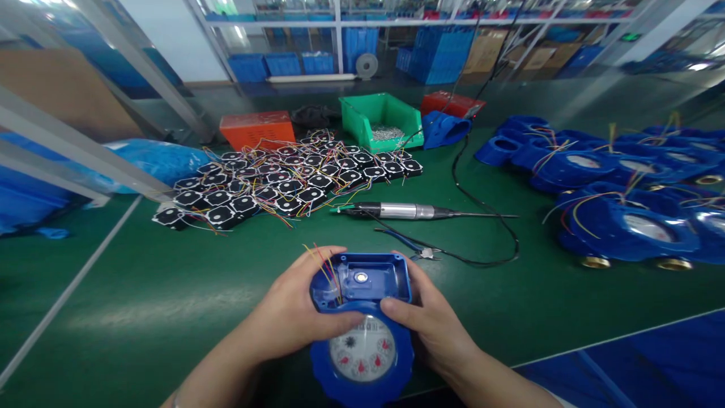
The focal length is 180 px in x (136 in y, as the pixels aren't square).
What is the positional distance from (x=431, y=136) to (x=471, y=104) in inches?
7.50

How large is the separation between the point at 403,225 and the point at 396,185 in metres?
0.136

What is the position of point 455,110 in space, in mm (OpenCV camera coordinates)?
(296, -363, 524)

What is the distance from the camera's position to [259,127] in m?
0.432

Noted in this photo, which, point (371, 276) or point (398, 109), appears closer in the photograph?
point (371, 276)

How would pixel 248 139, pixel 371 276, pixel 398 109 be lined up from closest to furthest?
pixel 371 276, pixel 248 139, pixel 398 109

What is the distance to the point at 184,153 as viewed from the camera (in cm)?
40.7

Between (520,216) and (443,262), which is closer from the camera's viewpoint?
(443,262)

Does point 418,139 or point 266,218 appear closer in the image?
point 266,218

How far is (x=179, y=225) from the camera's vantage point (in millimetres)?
331

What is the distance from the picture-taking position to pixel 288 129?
45.1 centimetres

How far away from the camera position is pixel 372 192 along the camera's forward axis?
411mm

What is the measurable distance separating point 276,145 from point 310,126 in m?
0.208

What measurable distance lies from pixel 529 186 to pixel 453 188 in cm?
18.3

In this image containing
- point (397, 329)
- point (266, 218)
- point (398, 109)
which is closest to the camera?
point (397, 329)

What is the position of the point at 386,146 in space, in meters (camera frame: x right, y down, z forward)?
(0.084, -0.197, 0.460)

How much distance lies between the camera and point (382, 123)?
0.614 m

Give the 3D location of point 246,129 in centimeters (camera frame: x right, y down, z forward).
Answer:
(-25.7, -23.7, 43.0)

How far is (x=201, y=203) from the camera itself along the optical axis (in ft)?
1.139

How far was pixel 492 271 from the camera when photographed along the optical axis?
28.4cm

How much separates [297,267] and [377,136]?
0.474 metres

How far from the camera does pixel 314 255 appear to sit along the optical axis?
0.184 meters

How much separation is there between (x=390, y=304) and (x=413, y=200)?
11.08 inches
